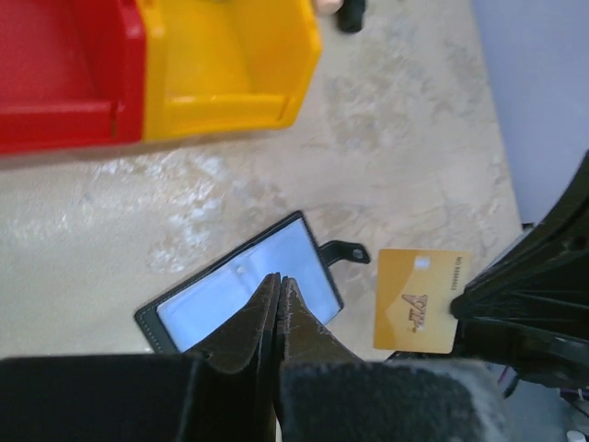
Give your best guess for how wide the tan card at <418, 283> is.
approximately 5cm
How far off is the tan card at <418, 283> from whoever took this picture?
approximately 23cm
